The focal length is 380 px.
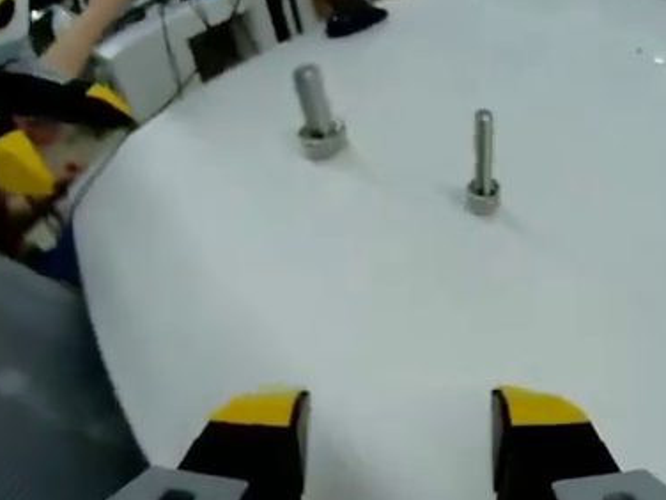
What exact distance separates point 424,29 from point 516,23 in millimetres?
131

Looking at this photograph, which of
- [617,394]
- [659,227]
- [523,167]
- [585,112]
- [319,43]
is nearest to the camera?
[617,394]

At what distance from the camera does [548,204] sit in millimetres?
190

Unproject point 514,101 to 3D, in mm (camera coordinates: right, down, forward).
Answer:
(148, -123, 268)

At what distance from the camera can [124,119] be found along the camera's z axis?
0.779ft

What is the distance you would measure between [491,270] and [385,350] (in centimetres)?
6.6

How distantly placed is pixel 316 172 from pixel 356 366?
0.15 metres

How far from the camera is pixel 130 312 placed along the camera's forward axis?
8.85 inches

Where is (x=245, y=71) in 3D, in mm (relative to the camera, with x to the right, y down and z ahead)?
(-131, -247, 480)

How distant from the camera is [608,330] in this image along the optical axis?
0.13 metres

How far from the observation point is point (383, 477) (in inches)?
4.98

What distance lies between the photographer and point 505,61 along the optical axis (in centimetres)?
32.3

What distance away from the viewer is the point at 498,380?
5.45 inches

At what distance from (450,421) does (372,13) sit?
1.818 feet

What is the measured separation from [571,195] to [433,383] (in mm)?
139

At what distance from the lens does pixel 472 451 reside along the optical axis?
0.404ft

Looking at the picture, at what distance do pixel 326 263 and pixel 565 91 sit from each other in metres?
0.26

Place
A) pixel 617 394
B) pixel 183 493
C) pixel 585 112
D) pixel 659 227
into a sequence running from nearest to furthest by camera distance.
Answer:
pixel 183 493
pixel 617 394
pixel 659 227
pixel 585 112

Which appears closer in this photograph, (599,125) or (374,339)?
(374,339)

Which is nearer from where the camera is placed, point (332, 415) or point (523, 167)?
point (332, 415)

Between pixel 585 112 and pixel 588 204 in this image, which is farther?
pixel 585 112

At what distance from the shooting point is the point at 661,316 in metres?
0.12

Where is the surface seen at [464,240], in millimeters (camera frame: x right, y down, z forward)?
(70, -5, 191)
